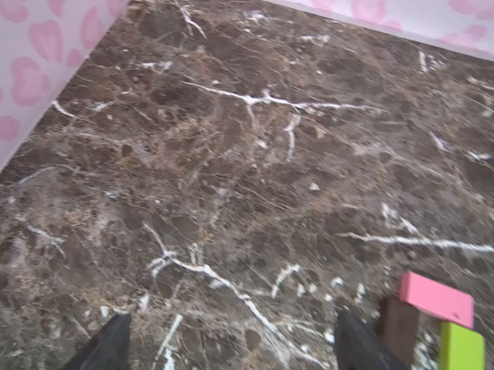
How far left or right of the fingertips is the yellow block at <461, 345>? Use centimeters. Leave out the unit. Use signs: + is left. -21.3
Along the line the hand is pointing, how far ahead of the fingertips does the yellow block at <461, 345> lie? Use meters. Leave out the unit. 0.094
